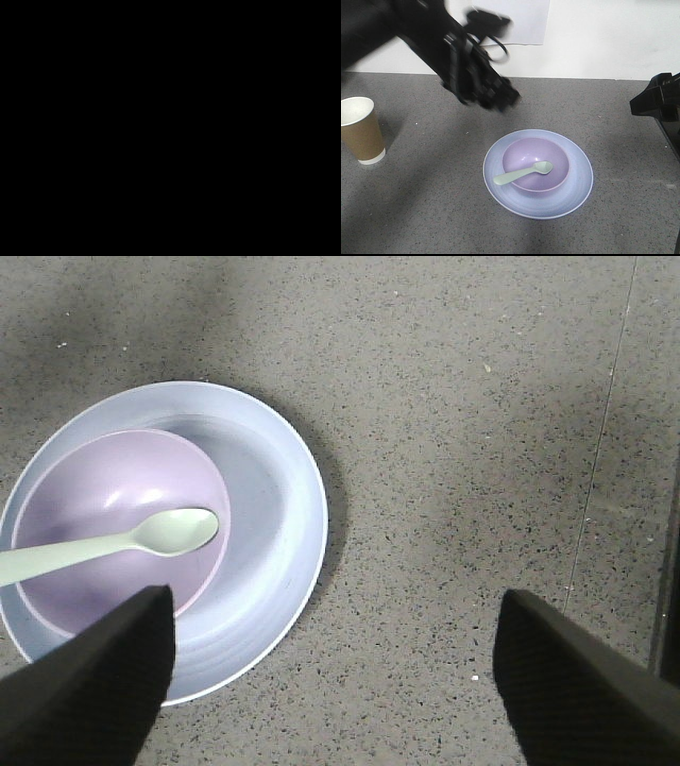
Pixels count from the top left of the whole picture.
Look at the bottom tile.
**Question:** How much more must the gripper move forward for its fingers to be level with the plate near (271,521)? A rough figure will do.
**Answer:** 24 centimeters

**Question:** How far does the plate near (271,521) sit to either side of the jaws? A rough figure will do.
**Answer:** 5 centimeters left

